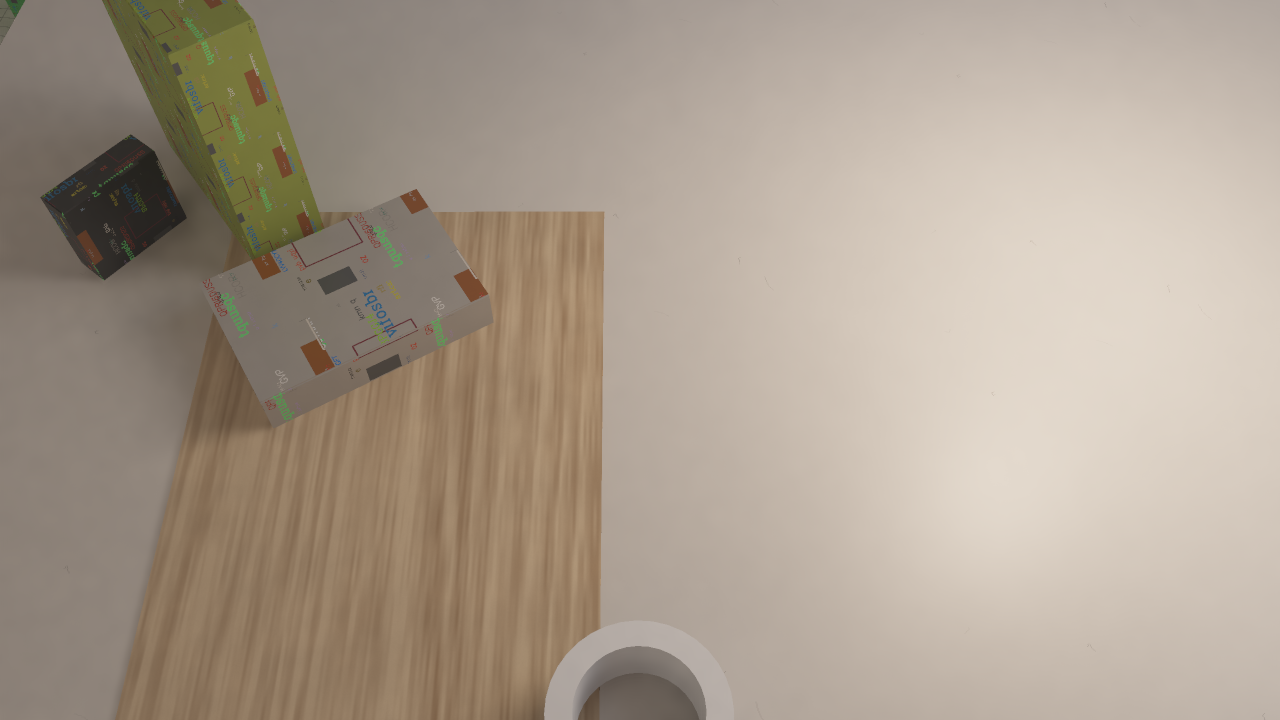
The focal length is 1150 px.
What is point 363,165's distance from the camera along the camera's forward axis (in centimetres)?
94.3

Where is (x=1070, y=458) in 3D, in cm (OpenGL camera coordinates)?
(29.9, -6.8, -79.8)

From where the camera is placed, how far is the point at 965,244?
2.961 ft

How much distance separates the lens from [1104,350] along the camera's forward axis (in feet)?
2.782

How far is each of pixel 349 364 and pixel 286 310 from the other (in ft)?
0.217

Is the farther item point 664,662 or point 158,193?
point 158,193

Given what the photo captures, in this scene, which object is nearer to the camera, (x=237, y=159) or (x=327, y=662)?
(x=327, y=662)

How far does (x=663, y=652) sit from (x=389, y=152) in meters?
0.495

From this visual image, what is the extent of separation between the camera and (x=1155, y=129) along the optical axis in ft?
3.194

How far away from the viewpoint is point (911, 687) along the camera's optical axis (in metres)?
0.708

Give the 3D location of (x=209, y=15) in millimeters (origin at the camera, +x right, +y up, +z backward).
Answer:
(-269, 215, -719)

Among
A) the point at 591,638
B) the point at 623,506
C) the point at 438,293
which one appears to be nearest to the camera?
the point at 591,638

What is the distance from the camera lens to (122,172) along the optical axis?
83.4cm

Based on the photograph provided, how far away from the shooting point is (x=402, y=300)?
823 mm

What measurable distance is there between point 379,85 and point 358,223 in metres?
0.190

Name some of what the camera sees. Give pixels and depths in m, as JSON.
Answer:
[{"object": "box", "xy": [221, 114], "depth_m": 0.752}]

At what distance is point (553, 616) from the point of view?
0.729 m

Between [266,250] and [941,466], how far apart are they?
51.7cm
